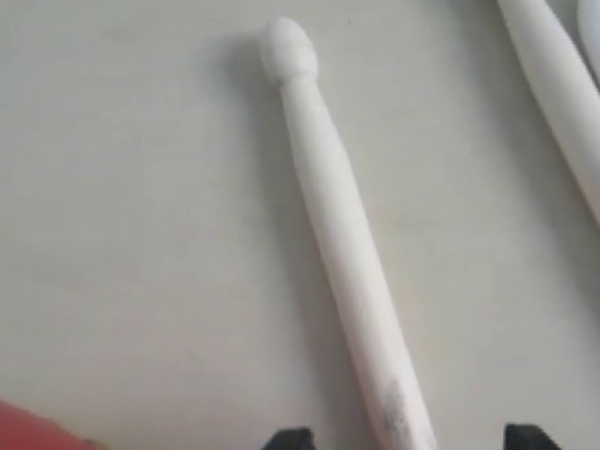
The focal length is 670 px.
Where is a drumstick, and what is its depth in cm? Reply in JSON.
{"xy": [386, 375], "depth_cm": 15.8}
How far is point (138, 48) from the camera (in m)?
0.170
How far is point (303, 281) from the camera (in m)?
0.164
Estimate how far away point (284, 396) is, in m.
0.161
